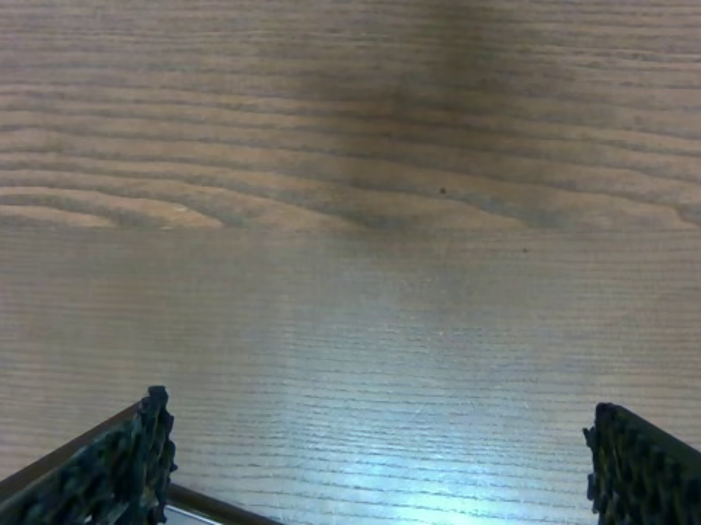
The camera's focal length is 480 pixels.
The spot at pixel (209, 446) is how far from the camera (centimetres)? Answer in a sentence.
Relative to the camera, the spot at pixel (209, 446) sits at a depth of 25.5 cm.
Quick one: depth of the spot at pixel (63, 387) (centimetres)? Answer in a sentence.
The picture puts the spot at pixel (63, 387) at a depth of 26.7 cm.
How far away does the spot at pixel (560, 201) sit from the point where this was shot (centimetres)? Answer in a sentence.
The depth of the spot at pixel (560, 201) is 23.8 cm.
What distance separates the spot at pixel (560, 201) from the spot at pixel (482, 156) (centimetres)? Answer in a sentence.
distance from the spot at pixel (560, 201) to the spot at pixel (482, 156) is roughly 4.7 cm
